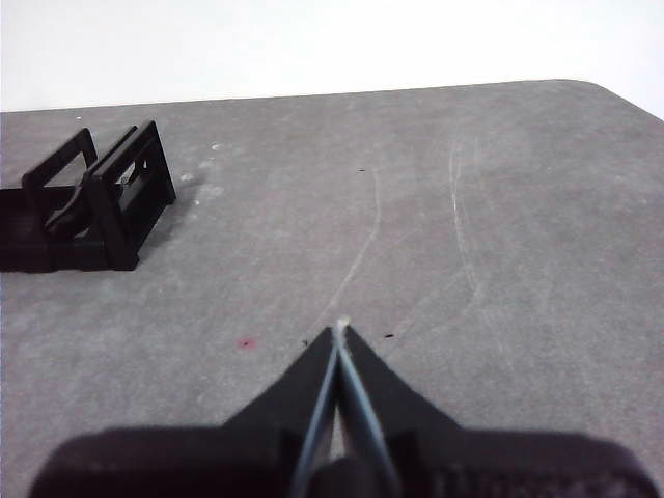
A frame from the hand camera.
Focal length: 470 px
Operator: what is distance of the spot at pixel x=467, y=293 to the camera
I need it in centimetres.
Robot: 31.6 centimetres, roughly.
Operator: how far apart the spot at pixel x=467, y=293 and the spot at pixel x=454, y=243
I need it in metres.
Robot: Somewhere around 0.060 metres.
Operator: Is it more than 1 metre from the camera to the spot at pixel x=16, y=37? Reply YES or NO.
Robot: NO.
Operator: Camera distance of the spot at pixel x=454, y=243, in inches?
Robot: Roughly 14.4 inches.
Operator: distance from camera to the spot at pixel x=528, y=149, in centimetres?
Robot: Somewhere near 50.3 centimetres.
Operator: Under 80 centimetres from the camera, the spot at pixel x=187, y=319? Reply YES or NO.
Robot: YES.
